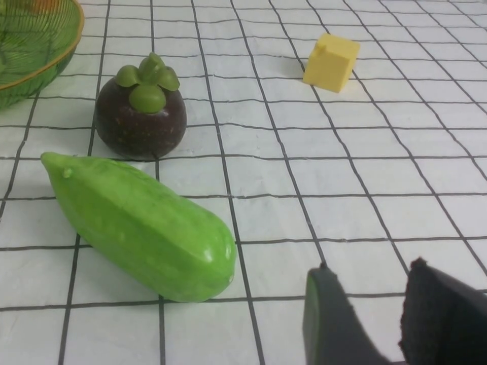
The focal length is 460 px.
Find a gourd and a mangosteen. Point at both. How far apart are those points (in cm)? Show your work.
Gourd: at (142, 227), depth ≈ 22.6 cm
Mangosteen: at (140, 114), depth ≈ 30.5 cm
Offset in the image plane ≈ 7.0 cm
Depth offset = 30.5 - 22.6 = 7.9 cm
Straight-line distance = sqrt(offset in the image plane^2 + depth offset^2) = sqrt(7.0^2 + 7.9^2) = 10.6 cm
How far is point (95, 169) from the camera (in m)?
0.25
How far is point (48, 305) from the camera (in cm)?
24.7
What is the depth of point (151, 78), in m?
0.30
